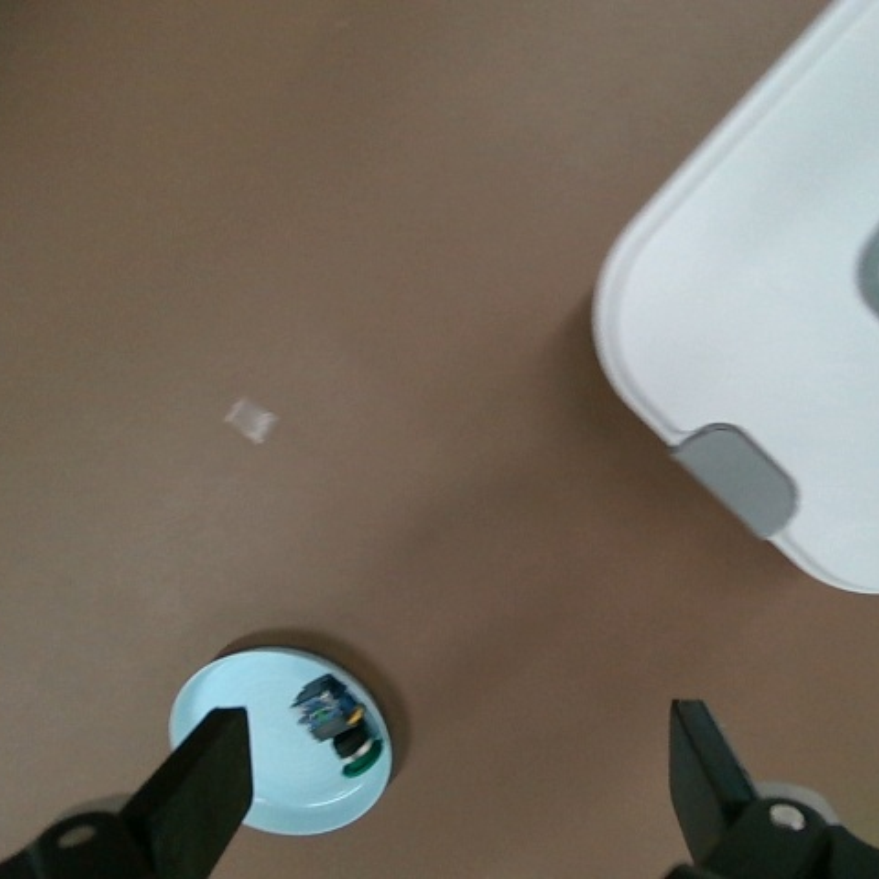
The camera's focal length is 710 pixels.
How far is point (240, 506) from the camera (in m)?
0.54
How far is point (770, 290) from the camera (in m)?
0.31
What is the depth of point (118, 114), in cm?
45.6
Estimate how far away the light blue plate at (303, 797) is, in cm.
60.8
